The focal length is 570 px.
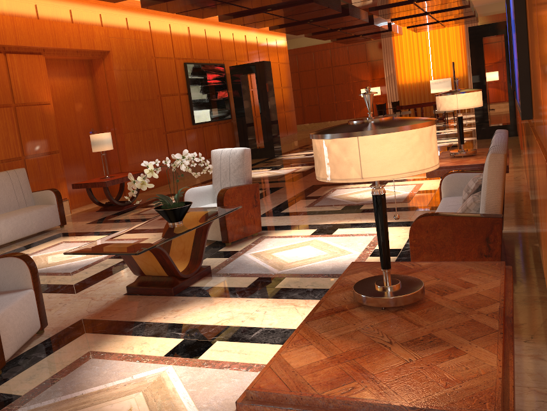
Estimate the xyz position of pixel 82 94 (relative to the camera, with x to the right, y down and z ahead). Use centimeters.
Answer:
(-353, -205, 1031)

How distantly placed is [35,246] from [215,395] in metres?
5.06

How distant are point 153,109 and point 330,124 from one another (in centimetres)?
1548

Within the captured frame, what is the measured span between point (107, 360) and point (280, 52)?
16.4 meters

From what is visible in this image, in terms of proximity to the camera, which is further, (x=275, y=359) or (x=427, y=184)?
(x=427, y=184)

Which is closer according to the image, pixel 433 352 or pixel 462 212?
pixel 433 352

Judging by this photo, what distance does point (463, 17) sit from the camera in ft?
59.6

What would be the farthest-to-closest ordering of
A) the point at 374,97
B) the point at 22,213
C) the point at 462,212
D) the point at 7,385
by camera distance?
1. the point at 374,97
2. the point at 22,213
3. the point at 462,212
4. the point at 7,385

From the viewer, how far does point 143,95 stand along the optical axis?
36.7 ft

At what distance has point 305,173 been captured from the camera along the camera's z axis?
10879mm

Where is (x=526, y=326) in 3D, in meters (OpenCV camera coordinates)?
(1.40, 0.67, 3.22)

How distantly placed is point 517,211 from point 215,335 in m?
3.69

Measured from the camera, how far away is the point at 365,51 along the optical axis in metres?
24.7

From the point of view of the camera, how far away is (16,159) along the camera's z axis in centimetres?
842

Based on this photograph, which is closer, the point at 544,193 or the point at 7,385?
the point at 544,193

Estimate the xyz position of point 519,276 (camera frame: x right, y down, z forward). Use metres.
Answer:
(1.70, 0.49, 4.00)

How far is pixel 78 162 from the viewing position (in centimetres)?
1015

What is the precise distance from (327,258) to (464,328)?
10.3 ft

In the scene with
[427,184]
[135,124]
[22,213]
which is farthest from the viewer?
[135,124]

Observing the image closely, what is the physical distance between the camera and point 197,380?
10.00ft

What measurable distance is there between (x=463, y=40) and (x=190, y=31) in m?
14.0

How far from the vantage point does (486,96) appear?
41.3 feet

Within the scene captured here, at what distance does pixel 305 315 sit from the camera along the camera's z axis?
148 inches
